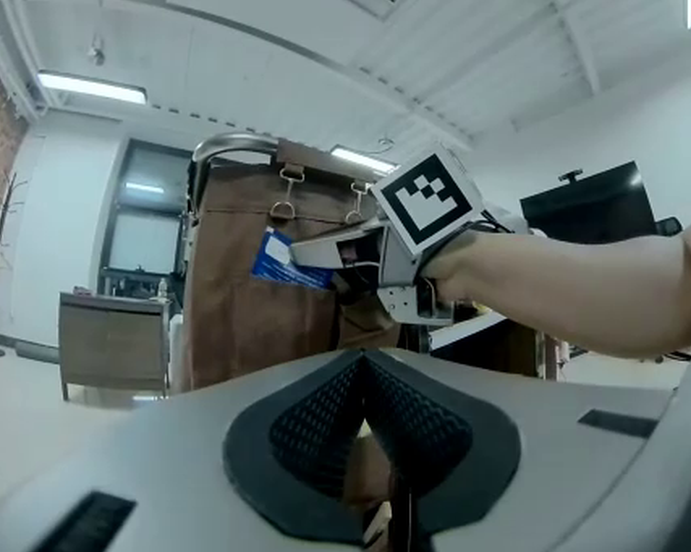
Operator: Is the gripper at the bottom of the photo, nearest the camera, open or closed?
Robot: Its dark fingers look closed, with their tips meeting.
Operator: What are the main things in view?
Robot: Brown fabric bag on a metal frame, blue packet, grippers, an arm, a chair, a monitor, ceiling lights
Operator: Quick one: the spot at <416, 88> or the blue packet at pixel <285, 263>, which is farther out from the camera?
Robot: The spot at <416, 88>.
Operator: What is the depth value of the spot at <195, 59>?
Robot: 157cm.
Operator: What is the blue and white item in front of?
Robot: The brown fabric
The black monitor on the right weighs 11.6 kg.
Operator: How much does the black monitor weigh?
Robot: 11.6 kg
